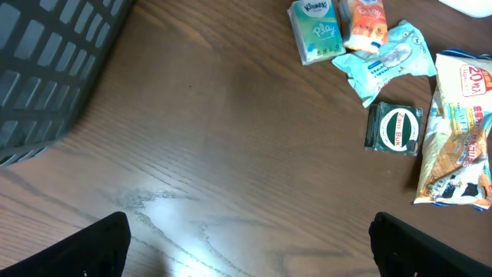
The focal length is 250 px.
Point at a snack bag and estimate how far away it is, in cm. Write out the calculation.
Pixel: (403, 58)
Opposite edges: (351, 85), (425, 44)
Apparent size = sqrt((425 - 351)^2 + (85 - 44)^2) = 85 px
Physical size ≈ 10.1 cm
Distance = focal length * physical size / apparent size = 250 * 10.1 / 85 = 29.7 cm
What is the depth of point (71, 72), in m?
0.222
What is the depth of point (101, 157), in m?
0.302
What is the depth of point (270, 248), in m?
0.331
